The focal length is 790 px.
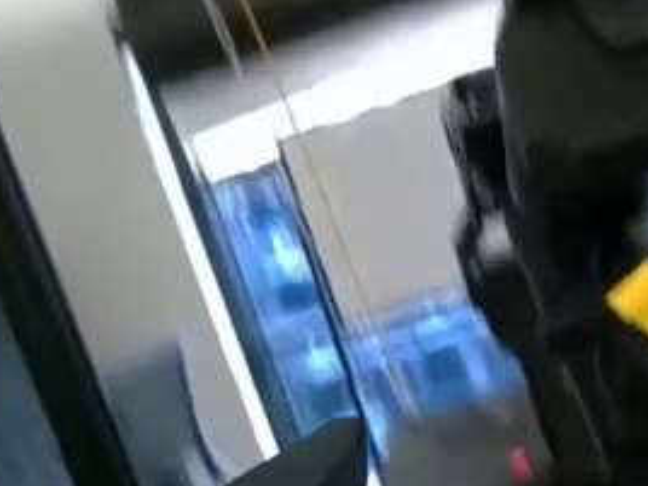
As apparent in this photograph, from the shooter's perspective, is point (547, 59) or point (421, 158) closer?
point (547, 59)

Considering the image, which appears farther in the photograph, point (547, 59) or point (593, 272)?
point (593, 272)

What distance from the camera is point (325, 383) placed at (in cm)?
360.0

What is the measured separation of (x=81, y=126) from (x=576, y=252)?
3.601 metres

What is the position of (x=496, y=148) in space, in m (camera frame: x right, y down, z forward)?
(0.067, -0.037, 0.300)

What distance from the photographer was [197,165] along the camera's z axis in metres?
3.752

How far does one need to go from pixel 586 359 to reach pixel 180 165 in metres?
3.593

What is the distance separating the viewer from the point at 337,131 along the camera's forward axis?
3.302 meters

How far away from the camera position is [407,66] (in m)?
3.418

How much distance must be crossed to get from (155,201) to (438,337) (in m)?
1.380

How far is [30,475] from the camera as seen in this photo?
284.9 cm

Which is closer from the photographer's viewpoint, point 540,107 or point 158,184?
point 540,107

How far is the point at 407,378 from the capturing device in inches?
132.37

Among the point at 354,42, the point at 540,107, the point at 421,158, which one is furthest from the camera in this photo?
the point at 354,42

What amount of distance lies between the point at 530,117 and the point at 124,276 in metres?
3.520

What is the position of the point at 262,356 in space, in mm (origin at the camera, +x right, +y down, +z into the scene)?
(-264, 525, 3698)

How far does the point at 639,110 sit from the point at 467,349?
3.133m

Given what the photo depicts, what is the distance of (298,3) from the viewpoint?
350.6 cm

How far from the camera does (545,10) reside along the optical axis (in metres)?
0.233

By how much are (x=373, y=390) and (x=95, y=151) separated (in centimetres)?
157.2

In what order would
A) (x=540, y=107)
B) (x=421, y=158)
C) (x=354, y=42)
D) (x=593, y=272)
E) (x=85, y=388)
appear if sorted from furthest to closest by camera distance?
(x=354, y=42) > (x=421, y=158) > (x=85, y=388) > (x=593, y=272) > (x=540, y=107)

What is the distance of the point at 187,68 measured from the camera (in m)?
3.698

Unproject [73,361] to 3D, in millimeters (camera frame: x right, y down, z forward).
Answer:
(-180, 89, 620)
